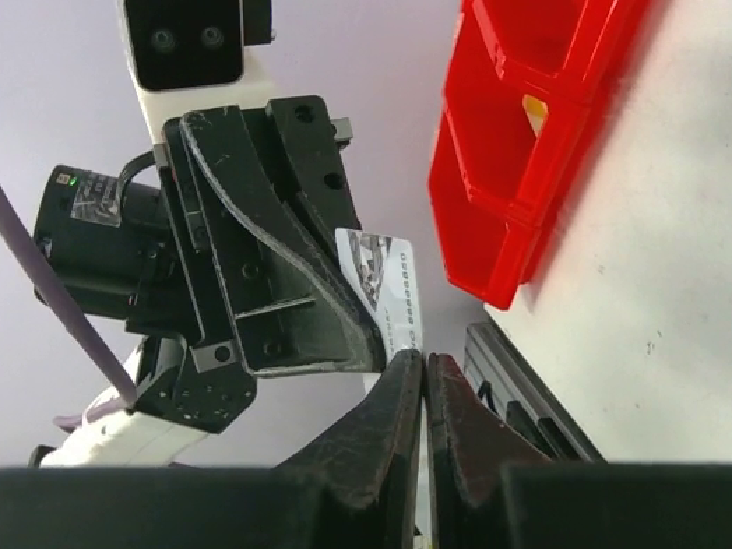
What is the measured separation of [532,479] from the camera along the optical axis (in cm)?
3.2

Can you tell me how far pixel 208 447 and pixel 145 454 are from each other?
0.441 metres

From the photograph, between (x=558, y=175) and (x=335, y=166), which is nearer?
(x=335, y=166)

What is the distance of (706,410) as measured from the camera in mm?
319

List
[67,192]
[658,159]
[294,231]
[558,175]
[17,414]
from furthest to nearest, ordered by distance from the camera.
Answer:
[17,414] > [558,175] > [658,159] > [67,192] > [294,231]

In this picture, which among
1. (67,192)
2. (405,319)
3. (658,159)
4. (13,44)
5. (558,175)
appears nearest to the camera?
(405,319)

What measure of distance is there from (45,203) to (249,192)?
0.407ft

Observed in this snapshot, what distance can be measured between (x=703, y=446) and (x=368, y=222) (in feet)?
1.651

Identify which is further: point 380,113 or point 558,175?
point 380,113

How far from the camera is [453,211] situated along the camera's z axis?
25.84 inches

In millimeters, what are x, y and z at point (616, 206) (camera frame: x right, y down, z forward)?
(179, -49, 416)

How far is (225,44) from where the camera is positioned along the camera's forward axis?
24.9cm

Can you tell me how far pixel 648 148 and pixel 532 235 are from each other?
0.151 metres

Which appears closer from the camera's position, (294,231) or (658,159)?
(294,231)

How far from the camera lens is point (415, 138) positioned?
73.4 cm

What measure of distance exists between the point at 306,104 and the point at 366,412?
0.559ft

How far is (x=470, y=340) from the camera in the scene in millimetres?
808

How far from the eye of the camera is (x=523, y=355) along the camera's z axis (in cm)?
62.0

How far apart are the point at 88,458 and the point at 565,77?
0.400 metres

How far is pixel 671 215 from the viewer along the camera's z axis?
1.150 ft

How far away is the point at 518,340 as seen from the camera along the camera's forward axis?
2.074 ft

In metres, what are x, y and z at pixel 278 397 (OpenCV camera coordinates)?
(-0.113, 0.163, 0.819)

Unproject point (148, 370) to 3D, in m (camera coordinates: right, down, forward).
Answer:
(-0.128, 0.058, 0.376)
